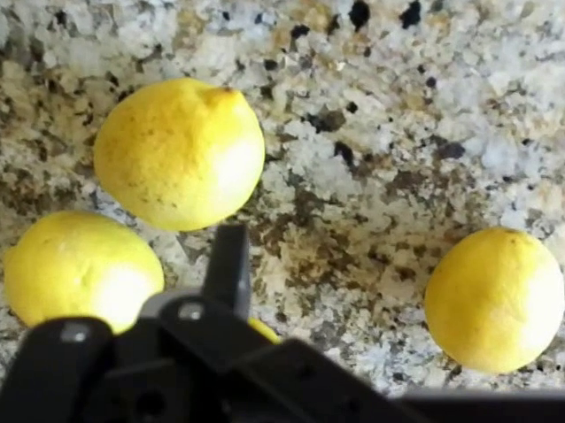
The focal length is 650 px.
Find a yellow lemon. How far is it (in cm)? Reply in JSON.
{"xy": [179, 144], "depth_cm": 24.3}
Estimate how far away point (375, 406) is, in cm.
8.5
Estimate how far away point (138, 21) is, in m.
0.284
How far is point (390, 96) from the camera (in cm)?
28.7
